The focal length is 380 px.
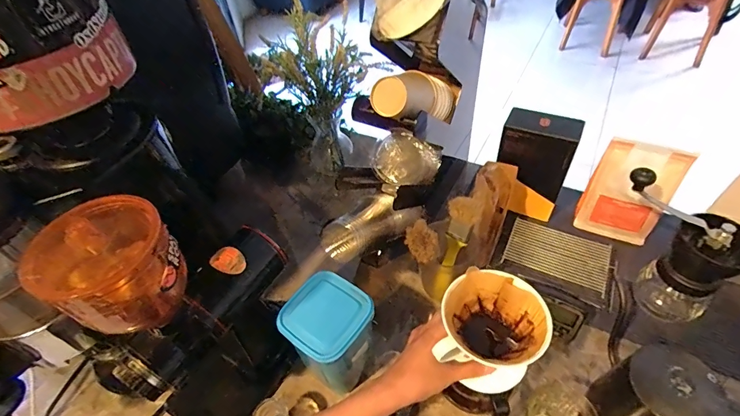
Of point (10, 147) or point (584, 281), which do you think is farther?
point (584, 281)

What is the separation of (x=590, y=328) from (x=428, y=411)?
0.28 m

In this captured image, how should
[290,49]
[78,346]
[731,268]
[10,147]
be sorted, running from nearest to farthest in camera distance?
1. [10,147]
2. [78,346]
3. [731,268]
4. [290,49]

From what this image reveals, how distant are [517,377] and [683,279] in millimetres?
287

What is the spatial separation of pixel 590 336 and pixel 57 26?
72.3 cm

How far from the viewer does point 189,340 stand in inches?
16.26

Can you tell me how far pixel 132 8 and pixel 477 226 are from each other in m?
0.57

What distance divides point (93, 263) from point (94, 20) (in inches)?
8.49

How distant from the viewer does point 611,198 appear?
0.64m

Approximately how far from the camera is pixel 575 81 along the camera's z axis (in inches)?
94.69

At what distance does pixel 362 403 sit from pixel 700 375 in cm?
35.7

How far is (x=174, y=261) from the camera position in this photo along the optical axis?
341 mm

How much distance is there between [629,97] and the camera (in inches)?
86.55

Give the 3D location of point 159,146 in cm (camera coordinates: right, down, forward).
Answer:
(-25.7, -7.5, 46.4)

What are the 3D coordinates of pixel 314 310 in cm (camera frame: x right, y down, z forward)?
(-6.8, 12.6, 46.9)

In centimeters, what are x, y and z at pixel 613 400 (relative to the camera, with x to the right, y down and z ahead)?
(30.1, 23.8, 47.0)

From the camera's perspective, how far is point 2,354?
0.41 metres

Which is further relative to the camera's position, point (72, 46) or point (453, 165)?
point (453, 165)

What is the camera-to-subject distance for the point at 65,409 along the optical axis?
54.6 centimetres

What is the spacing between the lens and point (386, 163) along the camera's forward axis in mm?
636

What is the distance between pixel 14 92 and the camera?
31.1cm

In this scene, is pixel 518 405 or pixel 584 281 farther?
pixel 584 281

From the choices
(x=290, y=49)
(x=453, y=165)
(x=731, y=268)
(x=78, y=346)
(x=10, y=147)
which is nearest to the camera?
(x=10, y=147)
